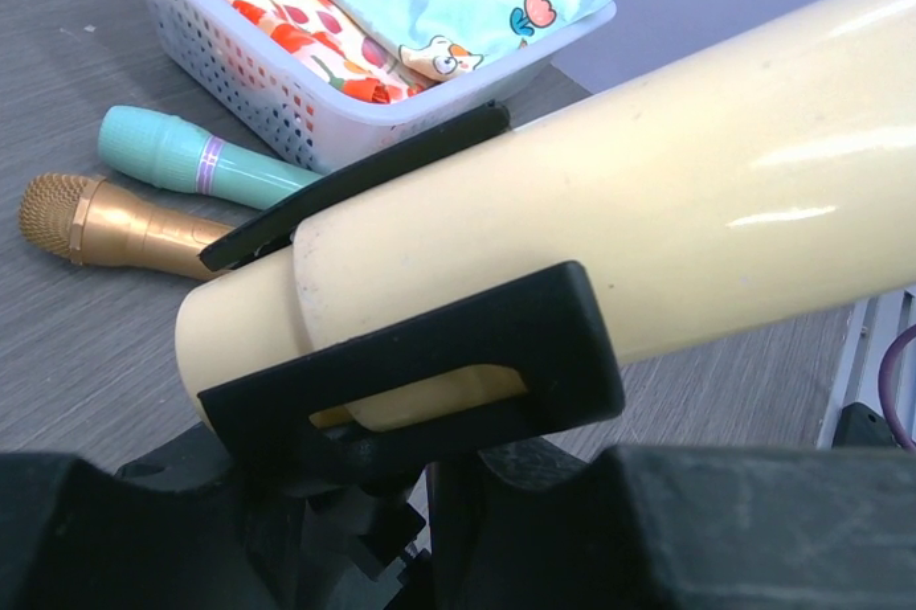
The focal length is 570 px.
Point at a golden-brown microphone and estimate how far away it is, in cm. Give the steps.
Location: (85, 220)
Opposite edges: (117, 267), (128, 191)
Span in the image = √((128 - 117)² + (267 - 191)²) = 77 px
Actual span ≈ 4.1 cm
Distance = focal length × actual span / span in the image = 570 × 4.1 / 77 = 30.4 cm
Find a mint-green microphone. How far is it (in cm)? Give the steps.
Location: (155, 147)
Opposite edges: (194, 192), (216, 136)
Span in the image = √((216 - 194)² + (192 - 136)²) = 60 px
Actual span ≈ 3.6 cm
Distance = focal length × actual span / span in the image = 570 × 3.6 / 60 = 34.2 cm
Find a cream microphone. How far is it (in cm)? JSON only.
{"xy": [728, 183], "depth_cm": 5.4}
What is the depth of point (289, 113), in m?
0.351
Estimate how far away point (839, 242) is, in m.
0.053
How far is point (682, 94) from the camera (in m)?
0.057
